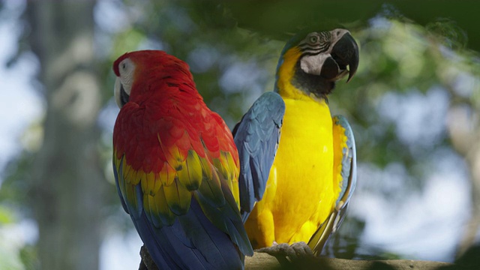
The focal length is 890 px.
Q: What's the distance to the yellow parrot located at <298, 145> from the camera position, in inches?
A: approx. 55.5 inches
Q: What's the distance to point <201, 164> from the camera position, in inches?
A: approx. 45.6 inches
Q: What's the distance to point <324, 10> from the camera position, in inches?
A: approx. 27.5 inches
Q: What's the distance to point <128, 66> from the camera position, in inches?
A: approx. 54.4 inches
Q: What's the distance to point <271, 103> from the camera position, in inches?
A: approx. 55.3 inches
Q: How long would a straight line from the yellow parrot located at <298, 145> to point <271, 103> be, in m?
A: approx. 0.080 meters
